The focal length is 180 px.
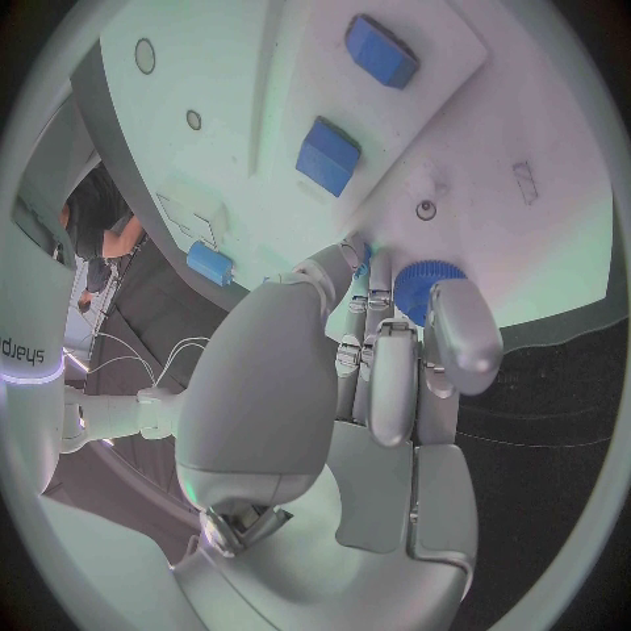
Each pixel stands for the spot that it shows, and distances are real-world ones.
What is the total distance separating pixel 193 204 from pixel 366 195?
141 mm

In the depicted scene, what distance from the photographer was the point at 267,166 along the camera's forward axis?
8.9cm

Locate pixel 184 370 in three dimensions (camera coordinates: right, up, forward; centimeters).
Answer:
(-84.8, -26.5, 92.3)

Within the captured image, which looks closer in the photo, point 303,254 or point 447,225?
point 447,225

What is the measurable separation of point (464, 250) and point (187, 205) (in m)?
0.211

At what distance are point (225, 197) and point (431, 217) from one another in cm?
14.8

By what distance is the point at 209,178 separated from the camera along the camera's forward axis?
10.7 centimetres

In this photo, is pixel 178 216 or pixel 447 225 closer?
pixel 447 225

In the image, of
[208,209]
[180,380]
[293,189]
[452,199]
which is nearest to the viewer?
[452,199]

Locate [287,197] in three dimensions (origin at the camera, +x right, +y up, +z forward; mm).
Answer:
(-21, 62, 105)

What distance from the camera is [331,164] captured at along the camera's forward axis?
5.7 centimetres

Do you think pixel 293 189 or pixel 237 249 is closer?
pixel 293 189

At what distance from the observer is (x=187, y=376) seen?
0.920m

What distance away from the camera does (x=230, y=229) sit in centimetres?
16.2

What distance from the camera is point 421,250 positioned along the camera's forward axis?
10.4cm

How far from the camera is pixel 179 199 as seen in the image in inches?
4.58

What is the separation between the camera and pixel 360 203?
3.45 inches

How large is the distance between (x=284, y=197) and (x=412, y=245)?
8.7 centimetres

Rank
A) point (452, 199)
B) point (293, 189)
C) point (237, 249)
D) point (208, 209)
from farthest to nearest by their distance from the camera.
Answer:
point (237, 249), point (208, 209), point (293, 189), point (452, 199)

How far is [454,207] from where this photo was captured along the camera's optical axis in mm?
70

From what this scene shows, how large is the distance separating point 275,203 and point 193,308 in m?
1.221

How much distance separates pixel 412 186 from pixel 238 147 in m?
0.095

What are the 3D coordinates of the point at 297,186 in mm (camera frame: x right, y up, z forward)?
(-13, 62, 94)
